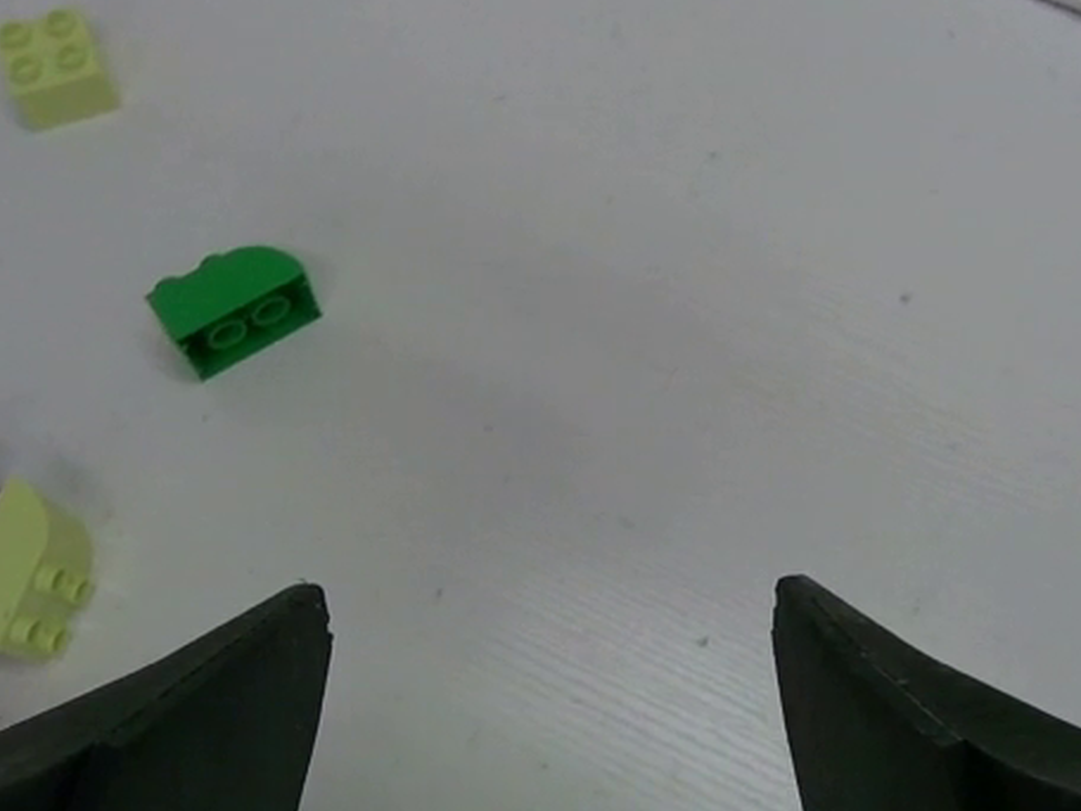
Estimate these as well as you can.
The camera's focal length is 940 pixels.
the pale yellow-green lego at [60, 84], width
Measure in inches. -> 1.3
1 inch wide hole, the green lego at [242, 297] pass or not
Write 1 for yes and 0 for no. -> 0
